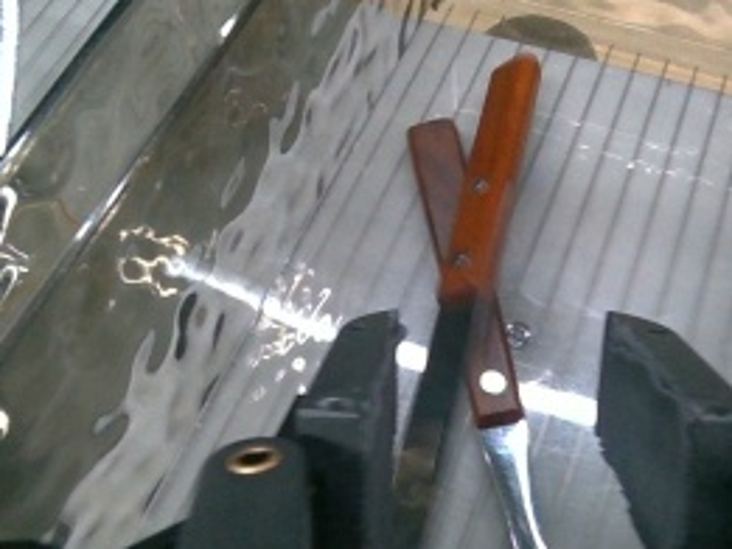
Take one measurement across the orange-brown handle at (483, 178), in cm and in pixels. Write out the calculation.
Actual size ~ 1.5 cm
Opposite edges: (466, 174), (515, 185)
Size in the image = sqrt((515 - 466)**2 + (185 - 174)**2) = 50 px
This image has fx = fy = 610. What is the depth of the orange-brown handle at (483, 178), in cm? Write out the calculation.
Distance = focal length * actual size / size in the image = 610 * 1.5 / 50 = 18.3 cm
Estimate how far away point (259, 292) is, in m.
0.177
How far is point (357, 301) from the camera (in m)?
0.180
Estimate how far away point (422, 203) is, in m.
0.192
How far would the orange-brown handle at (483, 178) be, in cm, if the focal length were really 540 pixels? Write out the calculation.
Distance = focal length * actual size / size in the image = 540 * 1.5 / 50 = 16.2 cm
